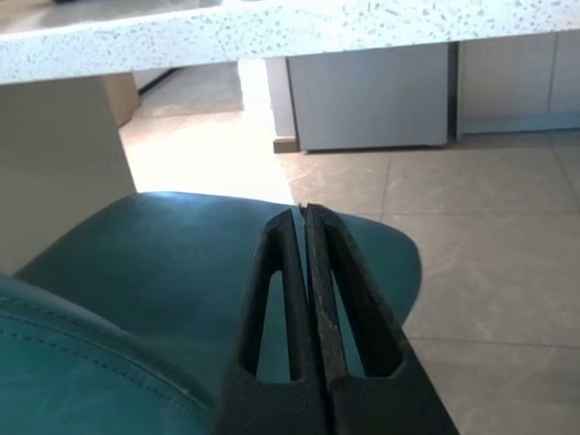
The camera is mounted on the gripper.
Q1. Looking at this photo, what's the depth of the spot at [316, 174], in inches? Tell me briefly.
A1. Relative to the camera, the spot at [316, 174] sits at a depth of 82.6 inches.

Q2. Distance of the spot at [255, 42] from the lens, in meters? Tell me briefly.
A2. The spot at [255, 42] sits 0.362 meters from the camera.

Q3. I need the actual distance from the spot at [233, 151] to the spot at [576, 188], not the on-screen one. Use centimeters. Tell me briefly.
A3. The real-world distance between the spot at [233, 151] and the spot at [576, 188] is approximately 142.0 centimeters.

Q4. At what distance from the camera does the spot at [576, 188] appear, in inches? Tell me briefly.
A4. The spot at [576, 188] appears at a camera distance of 67.5 inches.

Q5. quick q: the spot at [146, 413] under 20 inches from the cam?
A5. yes

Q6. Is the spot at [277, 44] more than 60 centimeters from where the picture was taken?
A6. no

